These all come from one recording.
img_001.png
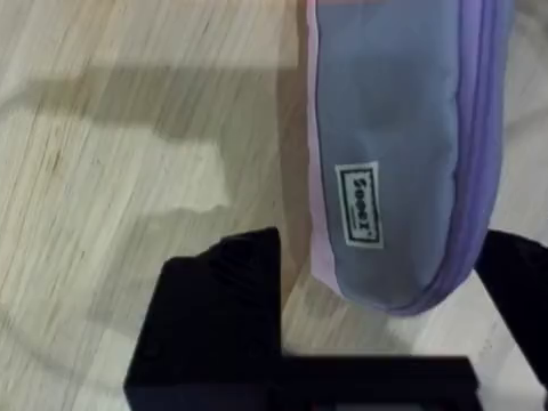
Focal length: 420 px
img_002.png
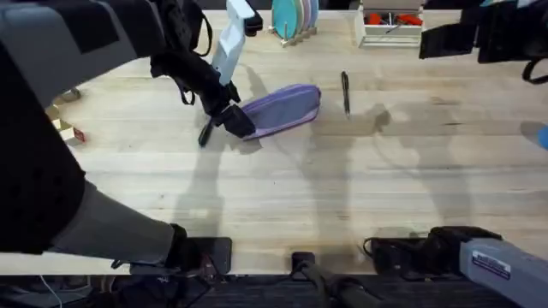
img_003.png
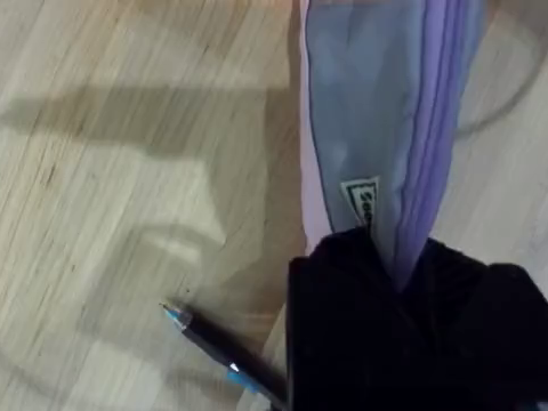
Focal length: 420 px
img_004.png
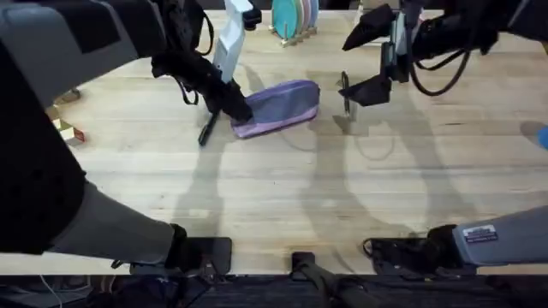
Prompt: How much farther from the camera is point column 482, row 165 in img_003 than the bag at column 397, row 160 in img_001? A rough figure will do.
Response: 4 in.

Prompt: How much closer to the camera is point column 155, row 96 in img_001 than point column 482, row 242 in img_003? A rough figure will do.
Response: 2 in.

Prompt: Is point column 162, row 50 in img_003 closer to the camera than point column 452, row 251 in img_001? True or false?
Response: False.

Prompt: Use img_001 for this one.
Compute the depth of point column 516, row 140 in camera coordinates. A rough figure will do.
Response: About 10 in.

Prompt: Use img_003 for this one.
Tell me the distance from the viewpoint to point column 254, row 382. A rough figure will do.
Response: About 10 in.

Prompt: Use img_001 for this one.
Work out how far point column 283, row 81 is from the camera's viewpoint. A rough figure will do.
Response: About 9 in.

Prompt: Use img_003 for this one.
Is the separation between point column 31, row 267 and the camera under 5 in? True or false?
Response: False.

